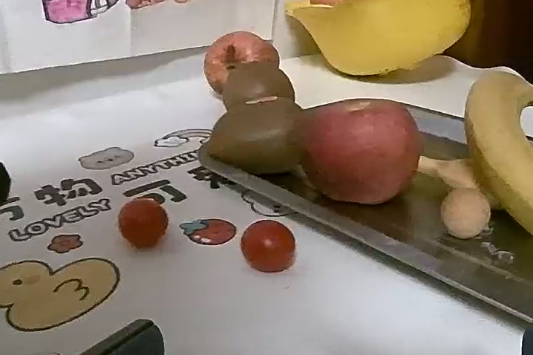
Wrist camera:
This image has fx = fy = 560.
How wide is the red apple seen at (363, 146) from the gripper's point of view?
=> 6.6 cm
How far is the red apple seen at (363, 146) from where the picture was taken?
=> 30.2 cm
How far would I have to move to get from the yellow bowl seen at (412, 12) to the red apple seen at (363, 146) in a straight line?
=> 25.5 cm
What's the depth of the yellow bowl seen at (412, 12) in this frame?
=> 50.5 cm
